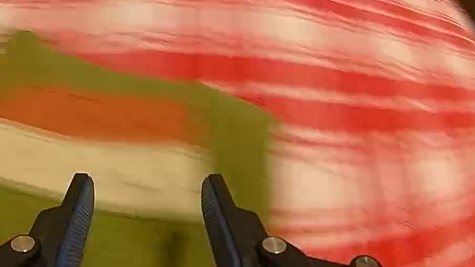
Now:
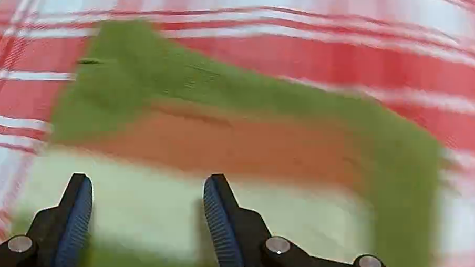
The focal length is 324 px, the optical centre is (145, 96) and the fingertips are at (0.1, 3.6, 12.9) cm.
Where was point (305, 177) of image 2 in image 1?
[154, 136]
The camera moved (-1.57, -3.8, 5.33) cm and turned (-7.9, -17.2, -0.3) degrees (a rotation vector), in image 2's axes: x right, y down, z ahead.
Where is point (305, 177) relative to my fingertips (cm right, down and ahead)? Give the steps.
In image 1: (154, 136)
Lens distortion: too large to triangulate
Estimated depth ~ 13.7 cm
Right of the camera ~ 7.6 cm
Down from the camera ~ 3.8 cm
From the fingertips = (right, down, depth) - fingertips = (7.6, 3.8, 13.7) - (0.1, 3.6, 12.9) = (7.5, 0.2, 0.8) cm
Is that point where the fingertips would close? no
